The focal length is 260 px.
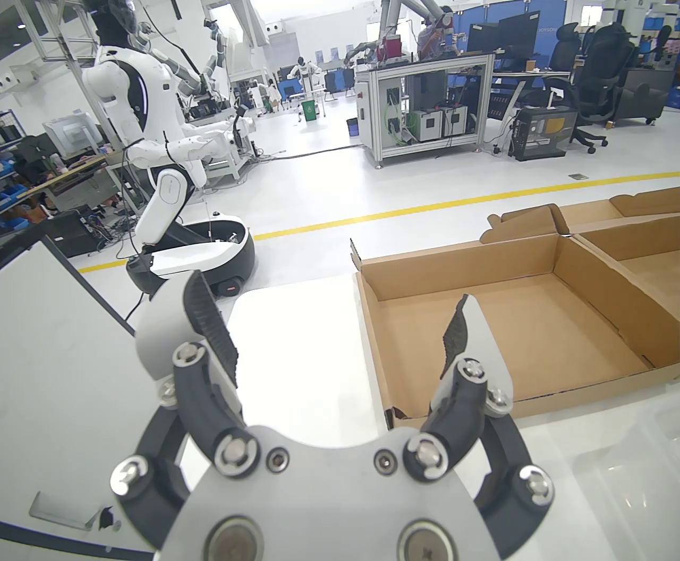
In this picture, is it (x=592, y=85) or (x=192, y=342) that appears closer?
(x=192, y=342)

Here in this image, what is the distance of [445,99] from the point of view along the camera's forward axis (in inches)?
116.23

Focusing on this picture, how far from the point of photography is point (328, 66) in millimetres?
5027

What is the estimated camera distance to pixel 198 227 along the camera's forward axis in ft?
5.518

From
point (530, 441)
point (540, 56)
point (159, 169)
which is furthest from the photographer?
point (540, 56)

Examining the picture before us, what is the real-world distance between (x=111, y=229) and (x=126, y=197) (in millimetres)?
428

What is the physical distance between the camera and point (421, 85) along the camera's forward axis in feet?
9.011

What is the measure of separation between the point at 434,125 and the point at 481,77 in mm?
643

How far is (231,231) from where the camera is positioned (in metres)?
1.678

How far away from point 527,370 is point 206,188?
13.300ft

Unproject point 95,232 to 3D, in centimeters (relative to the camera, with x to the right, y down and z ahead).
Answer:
(-257.9, -57.2, 266.4)

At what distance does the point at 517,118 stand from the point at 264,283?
3.050 metres

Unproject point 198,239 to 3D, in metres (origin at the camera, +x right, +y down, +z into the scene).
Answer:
(-0.836, -0.284, 1.604)

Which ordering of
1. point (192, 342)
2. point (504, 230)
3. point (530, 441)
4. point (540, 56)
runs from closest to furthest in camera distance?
1. point (192, 342)
2. point (530, 441)
3. point (504, 230)
4. point (540, 56)

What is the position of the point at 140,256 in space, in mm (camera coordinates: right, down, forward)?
(-1139, -165, 1488)

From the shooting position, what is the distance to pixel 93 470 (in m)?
0.378

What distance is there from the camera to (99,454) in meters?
0.396

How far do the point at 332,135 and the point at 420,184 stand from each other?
2497mm

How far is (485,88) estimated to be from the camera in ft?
8.206

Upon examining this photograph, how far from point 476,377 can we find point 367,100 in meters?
3.191

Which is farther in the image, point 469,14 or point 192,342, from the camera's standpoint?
point 469,14

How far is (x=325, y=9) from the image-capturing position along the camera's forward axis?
433.9 cm

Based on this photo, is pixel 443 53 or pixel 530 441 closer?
pixel 530 441
